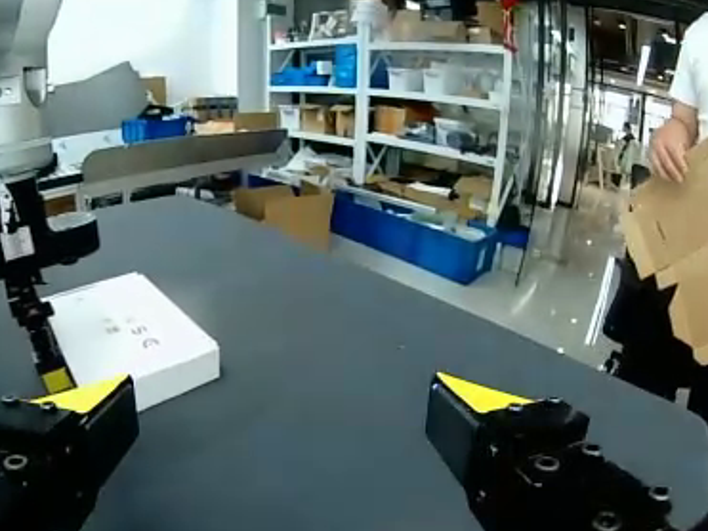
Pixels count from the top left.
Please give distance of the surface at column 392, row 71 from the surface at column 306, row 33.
1.06 meters
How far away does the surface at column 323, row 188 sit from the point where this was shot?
2.49 meters
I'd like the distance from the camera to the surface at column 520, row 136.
2.43 meters
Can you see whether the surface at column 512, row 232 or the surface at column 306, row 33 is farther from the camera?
the surface at column 306, row 33
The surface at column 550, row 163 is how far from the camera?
2.44 meters
